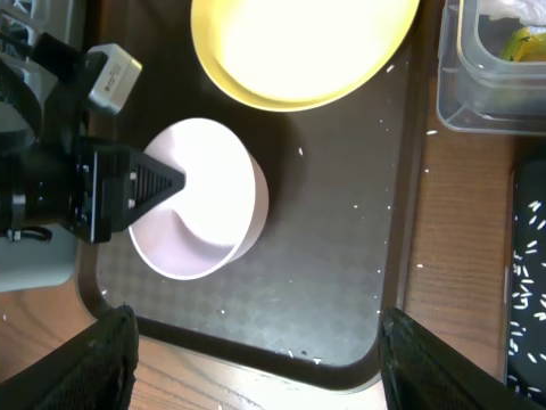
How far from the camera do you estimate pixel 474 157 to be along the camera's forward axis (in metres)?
0.27

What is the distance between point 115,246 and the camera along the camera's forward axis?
1.176ft

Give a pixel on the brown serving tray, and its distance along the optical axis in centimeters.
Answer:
(349,284), 29.1 centimeters

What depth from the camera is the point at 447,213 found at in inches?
10.76

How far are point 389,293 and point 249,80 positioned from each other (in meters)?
0.21

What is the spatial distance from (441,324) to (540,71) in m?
0.18

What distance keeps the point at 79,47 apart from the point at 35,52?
130 millimetres

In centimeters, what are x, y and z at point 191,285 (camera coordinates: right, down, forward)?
(-7.4, 7.3, 33.1)

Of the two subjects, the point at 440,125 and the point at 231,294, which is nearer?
the point at 440,125

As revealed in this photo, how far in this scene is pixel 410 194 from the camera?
0.28 m

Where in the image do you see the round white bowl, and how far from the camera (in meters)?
(206, 205), 0.324 meters

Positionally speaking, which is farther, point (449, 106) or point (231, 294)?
point (231, 294)

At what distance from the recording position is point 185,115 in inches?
13.36

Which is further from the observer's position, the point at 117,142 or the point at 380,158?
the point at 380,158

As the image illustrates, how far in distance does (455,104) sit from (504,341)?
0.553 ft

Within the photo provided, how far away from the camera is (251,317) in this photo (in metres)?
0.31

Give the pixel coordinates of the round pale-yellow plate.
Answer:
(290,46)

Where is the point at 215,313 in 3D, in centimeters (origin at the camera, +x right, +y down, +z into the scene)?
(-5.1, 9.6, 32.3)

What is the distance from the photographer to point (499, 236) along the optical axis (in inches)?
10.40

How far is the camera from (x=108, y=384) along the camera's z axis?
78 millimetres
